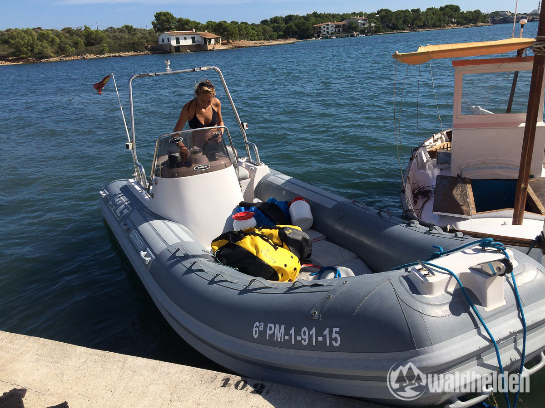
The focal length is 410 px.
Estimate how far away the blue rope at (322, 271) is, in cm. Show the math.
Opposite edges: (309, 274), (340, 272)
True span ≈ 27.6 cm
Span in pixels = √((340 − 309)² + (274 − 272)²) = 31 px
Depth = focal length × true span ÷ span in pixels = 410 × 27.6 ÷ 31 = 365.0 cm
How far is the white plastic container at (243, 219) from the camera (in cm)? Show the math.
Opposite edges: (233, 222), (256, 222)
True span ≈ 24.9 cm
Span in pixels = 256 − 233 = 23 px
Depth = focal length × true span ÷ span in pixels = 410 × 24.9 ÷ 23 = 443.9 cm
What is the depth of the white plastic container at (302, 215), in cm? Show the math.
Opposite edges: (295, 197), (305, 229)
True span ≈ 38.2 cm
Span in pixels = √((305 − 295)² + (229 − 197)²) = 34 px
Depth = focal length × true span ÷ span in pixels = 410 × 38.2 ÷ 34 = 460.6 cm
